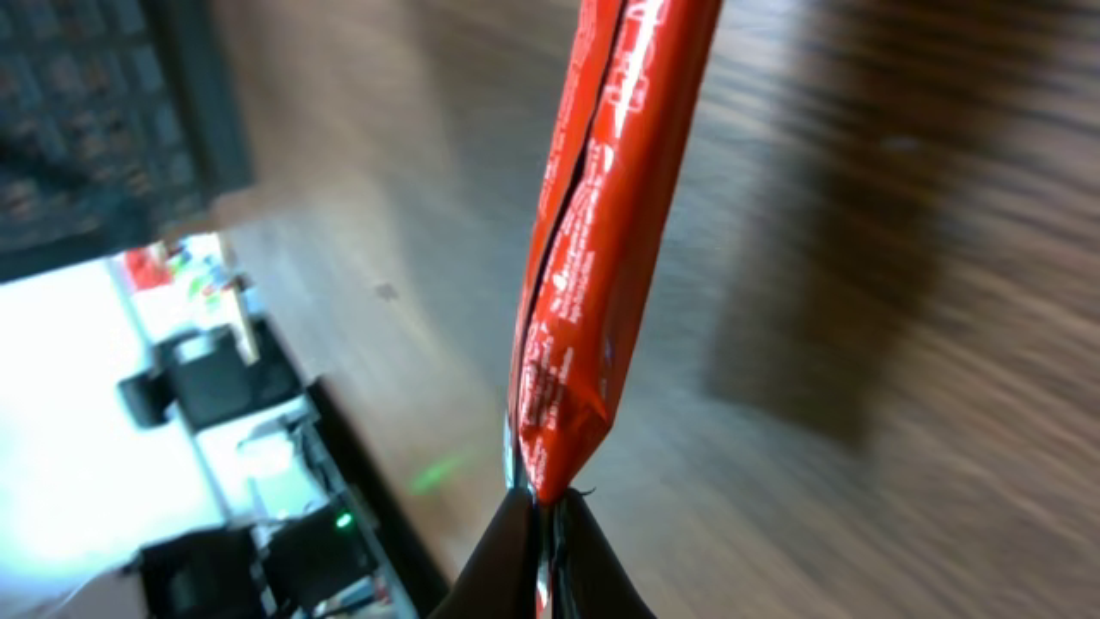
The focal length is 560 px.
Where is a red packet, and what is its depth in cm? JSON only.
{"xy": [643, 36], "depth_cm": 6.1}
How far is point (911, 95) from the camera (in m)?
0.073
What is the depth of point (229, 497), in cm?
286.4
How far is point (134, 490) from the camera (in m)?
2.616
